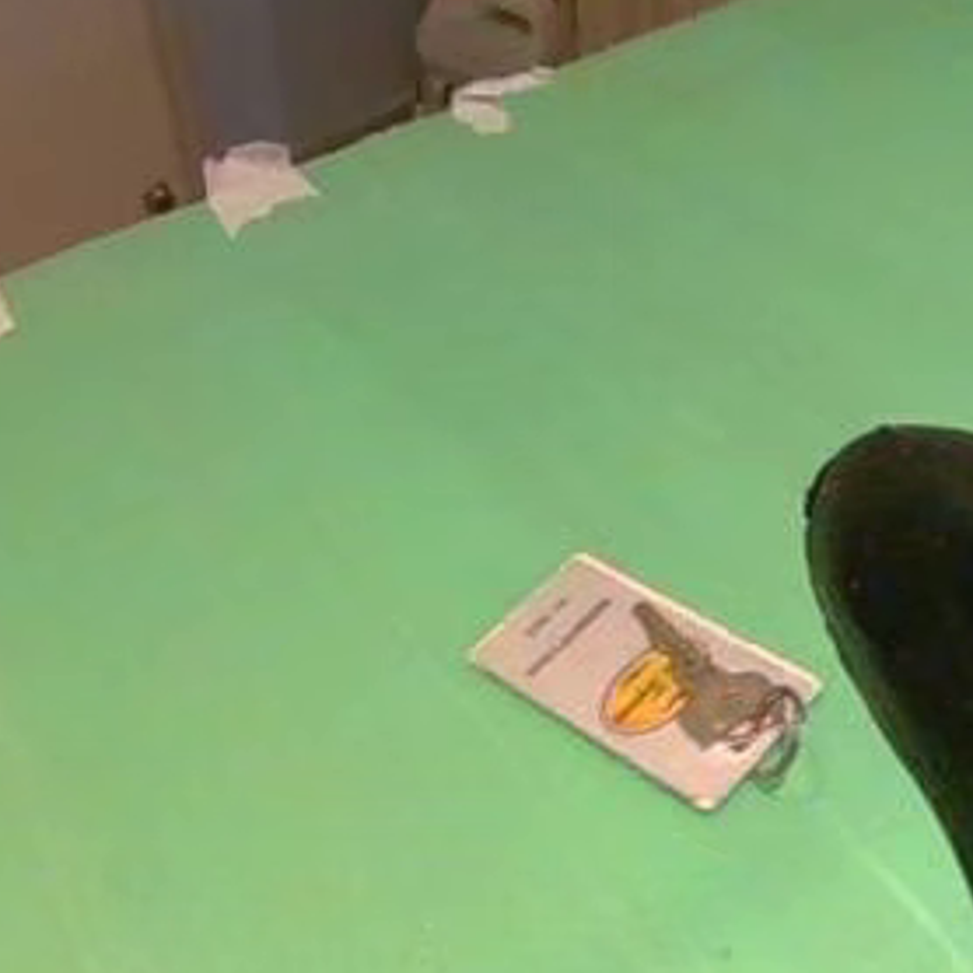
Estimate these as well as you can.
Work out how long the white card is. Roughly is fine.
8 cm
